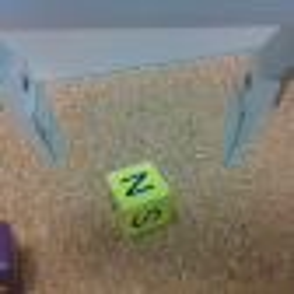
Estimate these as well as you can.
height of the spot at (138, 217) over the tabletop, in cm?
Measured up from the tabletop, the spot at (138, 217) is at 2.1 centimeters.
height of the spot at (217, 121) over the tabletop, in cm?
Relative to the tabletop, the height of the spot at (217, 121) is 0.0 centimeters.
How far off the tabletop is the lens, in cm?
The camera is 22.8 centimeters above the tabletop.
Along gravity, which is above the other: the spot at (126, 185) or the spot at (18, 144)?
Of the spot at (126, 185) and the spot at (18, 144), the spot at (126, 185) is higher.
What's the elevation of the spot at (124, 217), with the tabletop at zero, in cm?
The spot at (124, 217) is 2.6 centimeters above the tabletop.
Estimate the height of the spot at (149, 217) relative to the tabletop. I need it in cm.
Relative to the tabletop, the height of the spot at (149, 217) is 1.6 centimeters.
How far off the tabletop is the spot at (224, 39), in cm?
Relative to the tabletop, the height of the spot at (224, 39) is 1.7 centimeters.
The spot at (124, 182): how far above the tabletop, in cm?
Relative to the tabletop, the height of the spot at (124, 182) is 3.5 centimeters.
